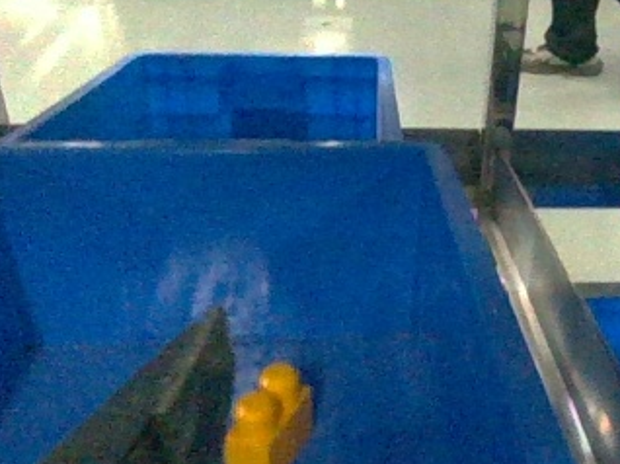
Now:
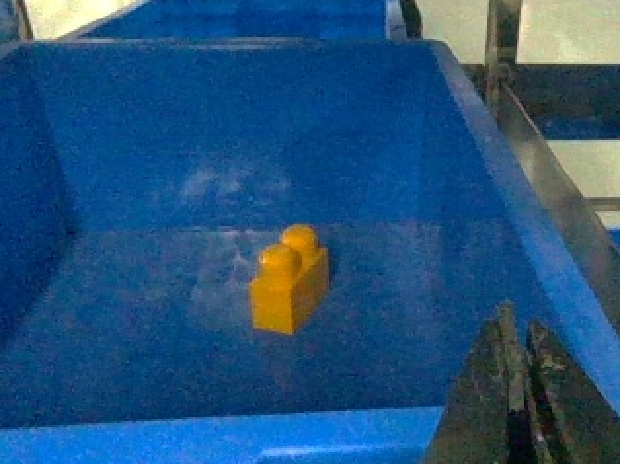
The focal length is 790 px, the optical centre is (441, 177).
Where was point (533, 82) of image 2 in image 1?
[531, 147]
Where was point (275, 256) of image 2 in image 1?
[253, 406]
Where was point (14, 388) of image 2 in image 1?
out of view
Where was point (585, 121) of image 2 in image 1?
[584, 189]
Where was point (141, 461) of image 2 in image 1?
out of view
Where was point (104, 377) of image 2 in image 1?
out of view
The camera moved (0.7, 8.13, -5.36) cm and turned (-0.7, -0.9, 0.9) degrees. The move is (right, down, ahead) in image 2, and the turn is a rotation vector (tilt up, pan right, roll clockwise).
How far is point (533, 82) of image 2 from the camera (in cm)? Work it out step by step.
In image 1: (531, 147)
Lens distortion: small
Corrected for the turn = (531, 147) rotated by (0.7, 0.9, -0.9) degrees = (543, 136)
Shift in y = 136 - 82 = 54 px
Pixels from centre = 136 - 177 = -41 px
Depth = (focal length * move down - pixels from centre * move ahead) / shift = (790 * 8.13 - (-41) * (-5.36)) / 54 = (6422.7 - 219.76) / 54 = 6202.94 / 54 = 114.9 cm
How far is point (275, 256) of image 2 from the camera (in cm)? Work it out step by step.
In image 1: (253, 406)
Lens distortion: small
Corrected for the turn = (253, 406) rotated by (0.7, 0.9, -0.9) degrees = (270, 398)
Shift in y = 398 - 256 = 142 px
Pixels from centre = 398 - 177 = 221 px
Depth = (focal length * move down - pixels from centre * move ahead) / shift = (790 * 8.13 - 221 * (-5.36)) / 142 = (6422.7 - (-1184.56)) / 142 = 7607.26 / 142 = 53.6 cm
